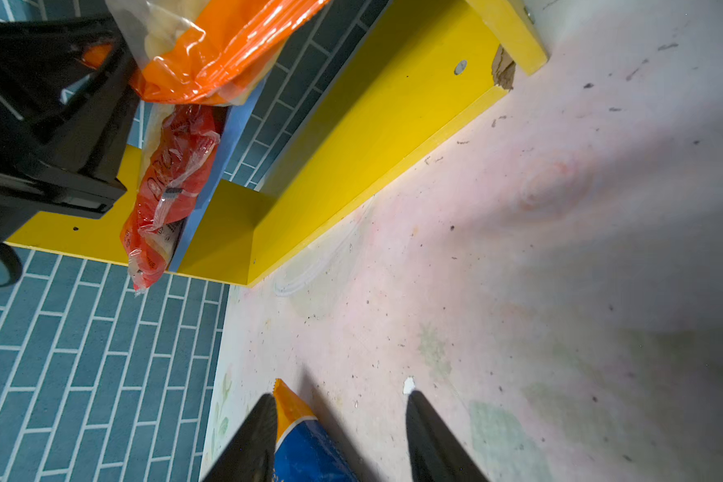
the bag @ [175, 177] sideways distance from gripper	left 132 millimeters
Own-frame vertical fingertip shift toward the bag @ [175, 177]	up
the bag @ [175, 177] forward distance from tips along the gripper's axis	172 millimeters
